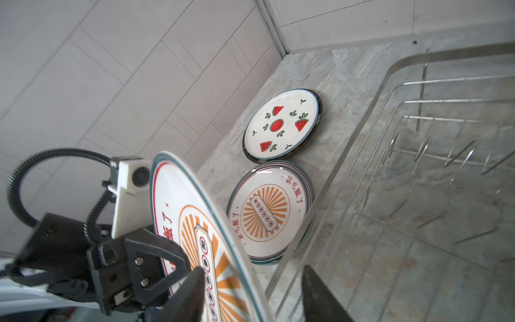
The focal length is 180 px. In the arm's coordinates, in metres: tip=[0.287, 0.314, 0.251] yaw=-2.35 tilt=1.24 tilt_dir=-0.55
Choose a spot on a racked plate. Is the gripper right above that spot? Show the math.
Racked plate: pixel (188, 220)
Where the gripper would land: (245, 277)
Gap right in the picture ≈ -0.045 m
Gap up in the picture ≈ 0.040 m
Picture right, in the arm's axes = (cos(yaw), sin(yaw)) = (cos(-2.35), sin(-2.35)) = (-0.703, -0.711)
Picture up, in the arm's axes = (-sin(yaw), cos(yaw)) = (0.711, -0.703)
Move = gap right × picture right + gap up × picture up = -0.045 × (-0.703, -0.711) + 0.040 × (0.711, -0.703) = (0.060, 0.004) m
Target = tip + move = (0.287, 0.314) + (0.060, 0.004) = (0.347, 0.318) m
Length of the move = √(0.060² + 0.004²) = 0.060 m
Lined up (within 0.02 m)? 0.060 ≥ 0.02, so no
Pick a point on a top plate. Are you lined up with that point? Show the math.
Top plate: pixel (281, 124)
Where the gripper would land: (245, 277)
Gap right in the picture ≈ -0.021 m, ignoring height (the point only appears right of the landing spot because of the viewpoint)
Gap up in the picture ≈ 0.369 m
Picture right, in the arm's axes = (cos(yaw), sin(yaw)) = (cos(-2.35), sin(-2.35)) = (-0.703, -0.711)
Picture up, in the arm's axes = (-sin(yaw), cos(yaw)) = (0.711, -0.703)
Move = gap right × picture right + gap up × picture up = -0.021 × (-0.703, -0.711) + 0.369 × (0.711, -0.703) = (0.277, -0.244) m
Target = tip + move = (0.287, 0.314) + (0.277, -0.244) = (0.564, 0.070) m
Length of the move = √(0.277² + (-0.244)²) = 0.369 m
Lined up (within 0.02 m)? 0.369 ≥ 0.02, so no
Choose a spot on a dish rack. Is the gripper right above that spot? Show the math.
Dish rack: pixel (431, 160)
Where the gripper would land: (245, 277)
Gap right in the picture ≈ 0.178 m
Gap up in the picture ≈ 0.159 m
Picture right, in the arm's axes = (cos(yaw), sin(yaw)) = (cos(-2.35), sin(-2.35)) = (-0.703, -0.711)
Picture up, in the arm's axes = (-sin(yaw), cos(yaw)) = (0.711, -0.703)
Move = gap right × picture right + gap up × picture up = 0.178 × (-0.703, -0.711) + 0.159 × (0.711, -0.703) = (-0.012, -0.238) m
Target = tip + move = (0.287, 0.314) + (-0.012, -0.238) = (0.275, 0.076) m
Length of the move = √((-0.012)² + (-0.238)²) = 0.238 m
Lined up (within 0.02 m)? 0.238 ≥ 0.02, so no
